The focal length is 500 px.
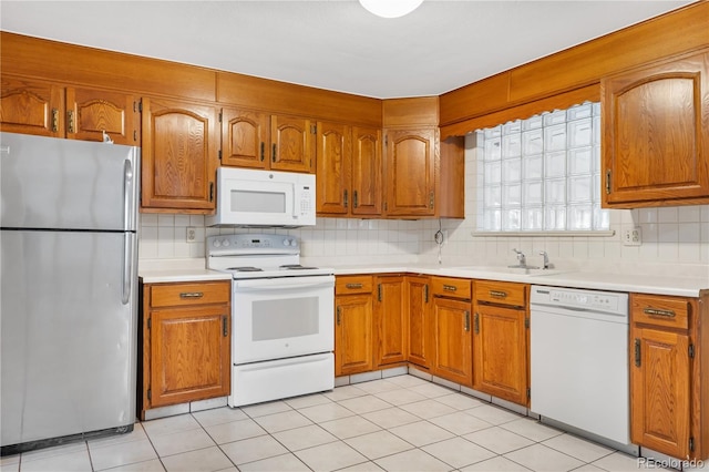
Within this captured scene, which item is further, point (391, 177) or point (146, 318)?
point (391, 177)

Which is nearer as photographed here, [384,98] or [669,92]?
[669,92]

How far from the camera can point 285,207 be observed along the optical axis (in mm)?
3588

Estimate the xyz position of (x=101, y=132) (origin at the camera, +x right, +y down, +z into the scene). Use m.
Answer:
(-1.57, -0.64, 3.07)

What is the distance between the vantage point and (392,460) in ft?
7.88

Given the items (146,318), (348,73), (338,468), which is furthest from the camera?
(348,73)

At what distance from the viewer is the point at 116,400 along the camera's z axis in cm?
268

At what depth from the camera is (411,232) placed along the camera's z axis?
4594 millimetres

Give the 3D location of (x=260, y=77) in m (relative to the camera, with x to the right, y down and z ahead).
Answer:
(-0.68, -1.15, 3.58)

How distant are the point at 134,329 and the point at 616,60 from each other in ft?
10.1

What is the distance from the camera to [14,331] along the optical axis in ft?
7.97

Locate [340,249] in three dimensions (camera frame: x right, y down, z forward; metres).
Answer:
(-0.12, 0.12, 4.24)

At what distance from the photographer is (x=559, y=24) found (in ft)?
8.84

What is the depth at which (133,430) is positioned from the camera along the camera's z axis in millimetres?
2785

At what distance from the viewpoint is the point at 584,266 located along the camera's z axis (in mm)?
3242

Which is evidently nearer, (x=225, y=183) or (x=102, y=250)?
(x=102, y=250)

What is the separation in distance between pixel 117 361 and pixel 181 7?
74.3 inches

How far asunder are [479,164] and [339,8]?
6.73 feet

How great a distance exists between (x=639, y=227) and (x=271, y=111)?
8.40ft

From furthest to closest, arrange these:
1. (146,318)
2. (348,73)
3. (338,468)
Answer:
(348,73) → (146,318) → (338,468)

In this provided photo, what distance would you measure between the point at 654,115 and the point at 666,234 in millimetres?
692

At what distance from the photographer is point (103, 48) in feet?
10.0

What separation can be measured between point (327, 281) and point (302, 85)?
150cm
